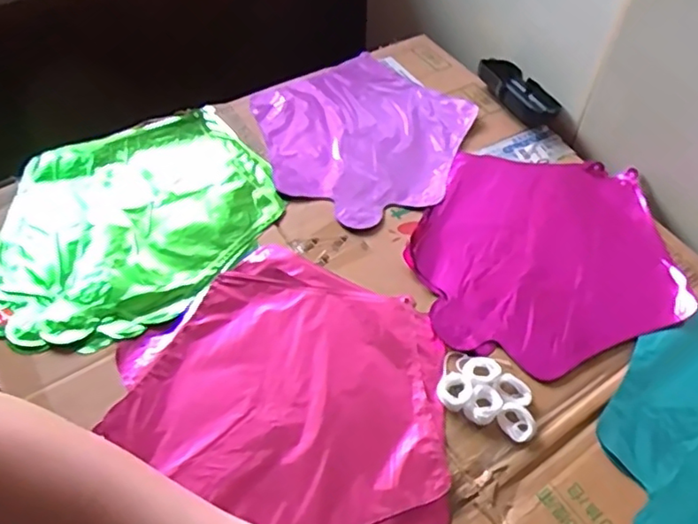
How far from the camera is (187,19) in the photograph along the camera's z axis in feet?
3.444

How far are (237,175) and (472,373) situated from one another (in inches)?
11.80

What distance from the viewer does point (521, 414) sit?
0.453 metres

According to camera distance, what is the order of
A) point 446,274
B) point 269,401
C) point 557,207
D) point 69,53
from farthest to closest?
point 69,53 → point 557,207 → point 446,274 → point 269,401

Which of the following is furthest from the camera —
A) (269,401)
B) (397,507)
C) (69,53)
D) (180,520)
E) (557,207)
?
(69,53)

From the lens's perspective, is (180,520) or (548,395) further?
(548,395)

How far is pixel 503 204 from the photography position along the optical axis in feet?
1.954

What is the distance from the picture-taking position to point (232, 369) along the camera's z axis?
1.580ft

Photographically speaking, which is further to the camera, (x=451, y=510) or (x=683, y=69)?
(x=683, y=69)

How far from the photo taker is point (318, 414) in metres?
0.458

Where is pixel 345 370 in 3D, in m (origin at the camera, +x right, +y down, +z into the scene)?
(-0.003, 0.085, 0.477)

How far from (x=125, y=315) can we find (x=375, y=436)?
228mm

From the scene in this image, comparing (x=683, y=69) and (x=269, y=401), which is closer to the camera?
(x=269, y=401)

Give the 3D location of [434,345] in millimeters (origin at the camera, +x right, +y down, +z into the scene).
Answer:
(71, 69, 498)

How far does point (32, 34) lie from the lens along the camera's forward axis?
943 mm

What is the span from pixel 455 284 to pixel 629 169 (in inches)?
9.96

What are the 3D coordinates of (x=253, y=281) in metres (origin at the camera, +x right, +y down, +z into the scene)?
(-0.082, 0.017, 0.529)

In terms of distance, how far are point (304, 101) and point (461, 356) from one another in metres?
0.362

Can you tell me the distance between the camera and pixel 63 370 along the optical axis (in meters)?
0.482

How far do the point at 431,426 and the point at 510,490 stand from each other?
7.1 centimetres

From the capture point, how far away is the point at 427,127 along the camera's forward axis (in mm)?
674

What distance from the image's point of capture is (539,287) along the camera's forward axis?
1.762 feet

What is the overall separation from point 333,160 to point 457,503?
0.361 metres
